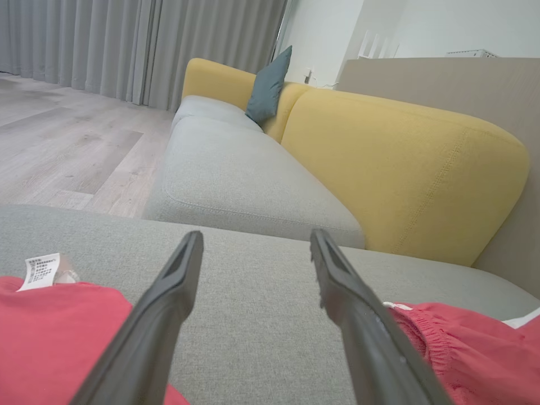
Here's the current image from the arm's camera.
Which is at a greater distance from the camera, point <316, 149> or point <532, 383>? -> point <316, 149>
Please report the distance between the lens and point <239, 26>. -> about 10.7 feet
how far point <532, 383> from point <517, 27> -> about 4.6 feet
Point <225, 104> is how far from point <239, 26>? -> about 5.0 feet
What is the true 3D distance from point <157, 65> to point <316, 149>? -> about 9.4 feet
